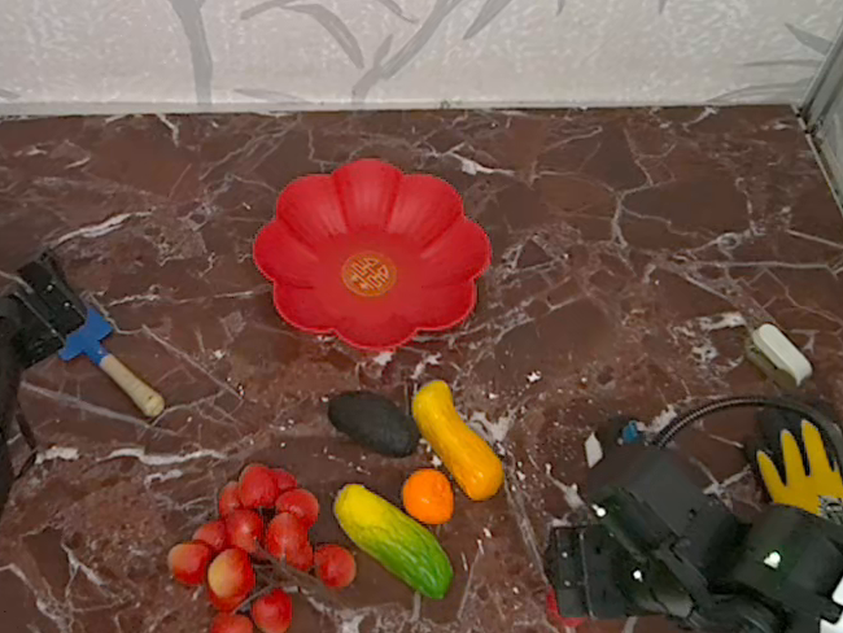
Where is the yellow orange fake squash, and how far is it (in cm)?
(477, 466), 90.0 cm
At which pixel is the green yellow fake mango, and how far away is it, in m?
(398, 542), 0.845 m
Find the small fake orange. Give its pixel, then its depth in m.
(428, 493), 0.875 m
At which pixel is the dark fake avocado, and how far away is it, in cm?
(388, 428), 91.1 cm
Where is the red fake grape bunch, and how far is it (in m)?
(250, 562), 0.815 m
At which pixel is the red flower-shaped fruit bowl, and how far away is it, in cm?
(371, 254), 110.4 cm
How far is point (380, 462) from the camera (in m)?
0.93
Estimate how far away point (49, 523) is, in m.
0.90
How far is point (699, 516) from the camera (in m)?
0.63
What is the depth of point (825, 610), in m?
0.55
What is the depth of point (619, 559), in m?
0.73
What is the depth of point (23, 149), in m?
1.20
